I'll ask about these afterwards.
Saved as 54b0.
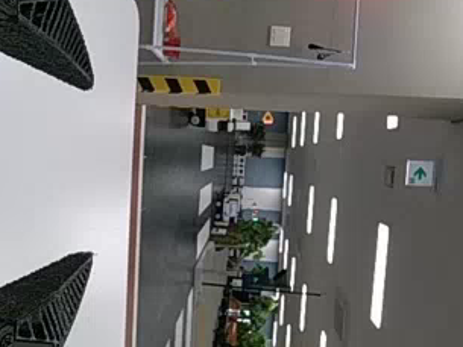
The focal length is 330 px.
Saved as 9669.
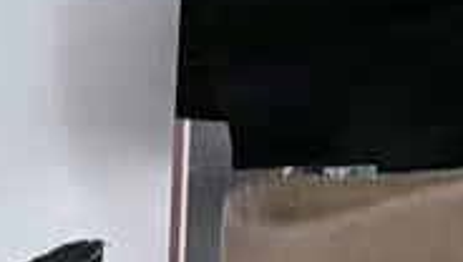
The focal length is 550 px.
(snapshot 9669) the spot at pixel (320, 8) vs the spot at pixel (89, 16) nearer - The spot at pixel (89, 16).
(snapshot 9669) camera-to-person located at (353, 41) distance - 0.62 metres.
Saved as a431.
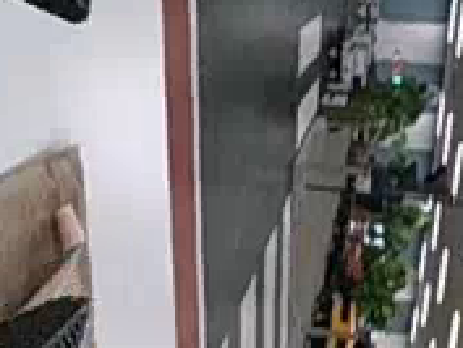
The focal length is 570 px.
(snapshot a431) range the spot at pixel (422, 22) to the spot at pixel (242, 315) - 7.90 metres.
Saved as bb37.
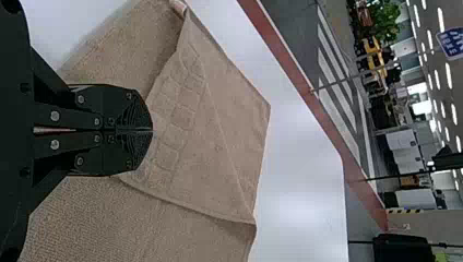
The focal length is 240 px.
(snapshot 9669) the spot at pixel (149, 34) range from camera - 0.57 metres.
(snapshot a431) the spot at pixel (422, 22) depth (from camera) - 10.56 metres.
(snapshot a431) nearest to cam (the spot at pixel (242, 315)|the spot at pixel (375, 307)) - The spot at pixel (242, 315).
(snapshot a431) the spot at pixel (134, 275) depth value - 0.59 metres.
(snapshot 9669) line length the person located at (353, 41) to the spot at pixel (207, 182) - 3.17 metres.
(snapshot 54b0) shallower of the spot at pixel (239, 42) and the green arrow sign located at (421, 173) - The spot at pixel (239, 42).
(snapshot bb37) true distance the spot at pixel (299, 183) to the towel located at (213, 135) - 0.32 metres.
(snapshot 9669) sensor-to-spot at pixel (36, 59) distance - 0.40 metres.
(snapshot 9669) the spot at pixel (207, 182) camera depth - 3.74 metres.
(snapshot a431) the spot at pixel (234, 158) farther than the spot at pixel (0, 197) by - 3.84 metres.
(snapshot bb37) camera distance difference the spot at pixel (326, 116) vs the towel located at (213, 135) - 3.60 metres.
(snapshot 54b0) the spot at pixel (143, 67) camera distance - 2.12 metres.
